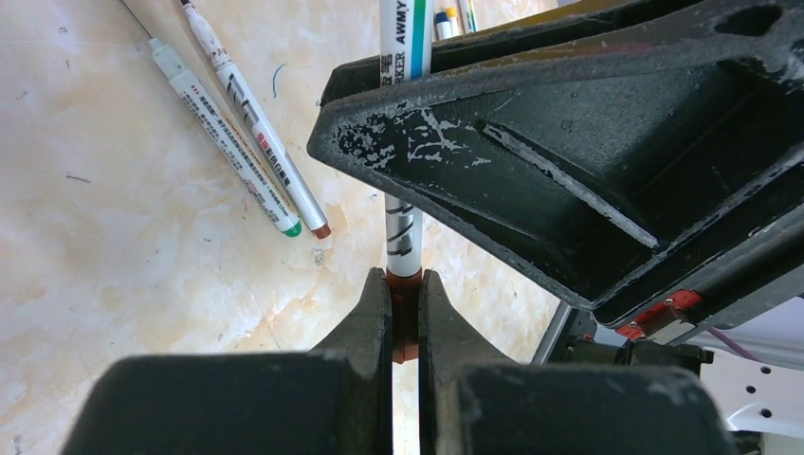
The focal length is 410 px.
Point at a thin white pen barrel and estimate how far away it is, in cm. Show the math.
Position in the image: (185, 84)
Endpoints: (179, 74), (292, 227)
Span in the image = √((292 - 179)² + (227 - 74)²) = 190 px
Actual span ≈ 8.6 cm
Distance from the camera = focal length · actual span / span in the image = 410 · 8.6 / 190 = 18.6 cm
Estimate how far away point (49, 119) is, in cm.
15.1
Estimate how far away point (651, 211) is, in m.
0.093
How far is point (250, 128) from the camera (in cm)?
20.5
